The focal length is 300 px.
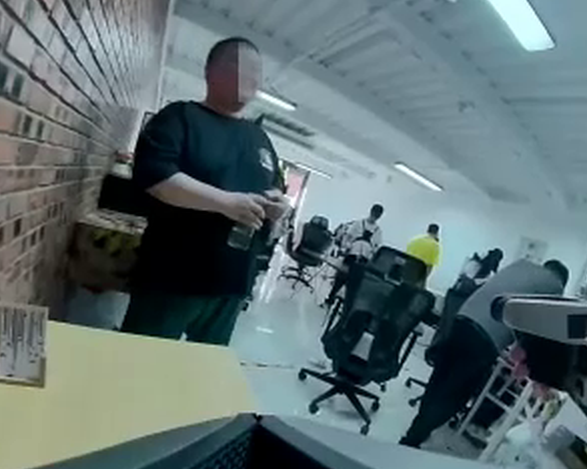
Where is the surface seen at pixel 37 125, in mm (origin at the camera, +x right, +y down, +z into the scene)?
(-568, -270, 535)

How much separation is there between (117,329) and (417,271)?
1.683 m

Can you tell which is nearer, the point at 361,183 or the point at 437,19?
the point at 437,19

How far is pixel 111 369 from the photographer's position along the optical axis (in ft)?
1.664

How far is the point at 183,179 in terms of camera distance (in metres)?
0.842

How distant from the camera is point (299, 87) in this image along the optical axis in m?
3.964

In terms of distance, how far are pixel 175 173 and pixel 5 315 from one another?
595mm

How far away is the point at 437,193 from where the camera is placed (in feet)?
17.166

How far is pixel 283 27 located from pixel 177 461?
362.8cm

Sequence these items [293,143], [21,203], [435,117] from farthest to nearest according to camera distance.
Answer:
1. [293,143]
2. [435,117]
3. [21,203]

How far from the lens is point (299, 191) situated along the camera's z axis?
16.802ft

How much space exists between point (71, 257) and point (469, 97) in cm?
349.5

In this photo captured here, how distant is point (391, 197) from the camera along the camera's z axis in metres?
5.431

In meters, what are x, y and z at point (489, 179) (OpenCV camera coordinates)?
(3.470, -1.027, 5.021)

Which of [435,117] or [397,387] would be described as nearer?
[397,387]

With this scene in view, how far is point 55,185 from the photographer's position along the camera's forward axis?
2.588ft

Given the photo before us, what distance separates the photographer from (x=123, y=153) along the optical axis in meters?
1.939

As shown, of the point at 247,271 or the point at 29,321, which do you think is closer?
the point at 29,321

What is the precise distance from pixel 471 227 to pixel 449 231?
391mm

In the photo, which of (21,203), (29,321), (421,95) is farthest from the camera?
(421,95)

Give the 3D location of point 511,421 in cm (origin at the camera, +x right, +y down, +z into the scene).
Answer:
(95.4, 74.9, 101.4)

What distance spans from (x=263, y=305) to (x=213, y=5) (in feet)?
10.956

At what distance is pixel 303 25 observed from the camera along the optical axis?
9.156ft
